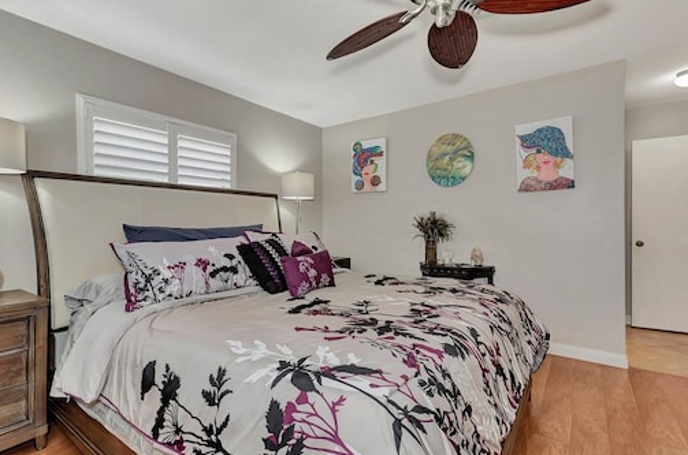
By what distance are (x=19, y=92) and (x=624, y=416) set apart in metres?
4.21

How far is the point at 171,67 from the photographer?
2847 mm

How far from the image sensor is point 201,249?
7.05 feet

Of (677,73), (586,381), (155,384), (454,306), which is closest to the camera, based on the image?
(155,384)

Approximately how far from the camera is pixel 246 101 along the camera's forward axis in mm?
3660

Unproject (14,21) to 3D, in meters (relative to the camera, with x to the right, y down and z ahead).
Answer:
(-2.03, -1.27, 2.03)

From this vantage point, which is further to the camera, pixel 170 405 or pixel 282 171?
pixel 282 171

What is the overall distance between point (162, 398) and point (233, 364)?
375mm

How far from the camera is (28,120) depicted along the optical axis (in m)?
2.09

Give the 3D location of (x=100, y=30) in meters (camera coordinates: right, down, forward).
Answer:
(-1.63, -1.31, 2.26)

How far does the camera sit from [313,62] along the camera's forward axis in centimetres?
288

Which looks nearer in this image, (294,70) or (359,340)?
(359,340)

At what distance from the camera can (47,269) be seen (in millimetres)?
1985

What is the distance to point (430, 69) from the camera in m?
3.10

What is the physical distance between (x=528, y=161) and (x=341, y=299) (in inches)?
97.6

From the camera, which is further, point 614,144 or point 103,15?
point 614,144

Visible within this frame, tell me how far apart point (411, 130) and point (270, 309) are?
3.00m

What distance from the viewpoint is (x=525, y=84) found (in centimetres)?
351

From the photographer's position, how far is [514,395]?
162 centimetres

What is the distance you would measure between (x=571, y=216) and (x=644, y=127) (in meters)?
2.09

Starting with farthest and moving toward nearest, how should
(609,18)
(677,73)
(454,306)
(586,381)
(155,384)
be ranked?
(677,73)
(586,381)
(609,18)
(454,306)
(155,384)

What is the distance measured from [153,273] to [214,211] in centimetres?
132

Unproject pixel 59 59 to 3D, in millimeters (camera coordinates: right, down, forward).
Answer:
(-1902, -1124, 2240)
